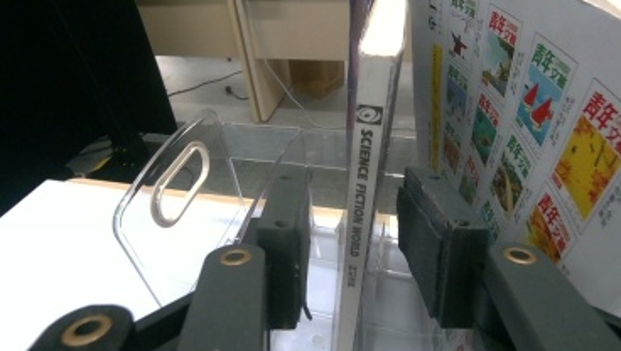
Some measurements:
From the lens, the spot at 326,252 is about 367 mm away.
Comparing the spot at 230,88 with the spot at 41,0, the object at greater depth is the spot at 230,88.
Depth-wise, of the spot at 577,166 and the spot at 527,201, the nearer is the spot at 577,166.
